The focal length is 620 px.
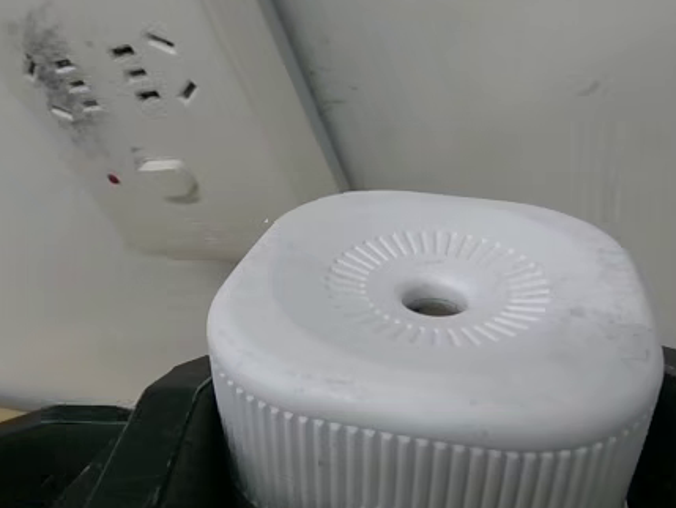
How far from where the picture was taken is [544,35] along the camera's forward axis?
147mm

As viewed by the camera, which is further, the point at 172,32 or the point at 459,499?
the point at 172,32

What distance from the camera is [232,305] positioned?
7.6 centimetres

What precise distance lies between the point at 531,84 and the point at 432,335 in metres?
0.11

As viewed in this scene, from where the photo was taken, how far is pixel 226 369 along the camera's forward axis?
70 mm

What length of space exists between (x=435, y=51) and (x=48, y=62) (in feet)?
0.34

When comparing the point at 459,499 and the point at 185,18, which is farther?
the point at 185,18

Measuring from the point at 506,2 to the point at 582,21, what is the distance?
1.8cm

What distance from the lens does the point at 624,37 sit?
14.0 cm

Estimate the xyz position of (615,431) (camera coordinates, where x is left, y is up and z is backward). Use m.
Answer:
(-0.029, -0.019, -0.061)

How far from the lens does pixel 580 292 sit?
8.0cm

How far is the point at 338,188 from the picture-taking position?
0.18m

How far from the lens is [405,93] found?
173 millimetres

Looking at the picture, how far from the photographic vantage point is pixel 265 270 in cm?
8.4

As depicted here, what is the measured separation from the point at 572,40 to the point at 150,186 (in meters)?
0.12

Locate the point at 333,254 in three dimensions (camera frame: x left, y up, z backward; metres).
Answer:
(0.001, 0.000, -0.091)

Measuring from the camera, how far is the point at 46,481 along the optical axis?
0.476 feet

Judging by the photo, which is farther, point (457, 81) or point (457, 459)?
point (457, 81)

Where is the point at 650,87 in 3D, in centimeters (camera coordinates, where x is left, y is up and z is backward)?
(-7.5, 4.0, -14.5)

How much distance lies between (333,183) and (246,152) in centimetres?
2.7
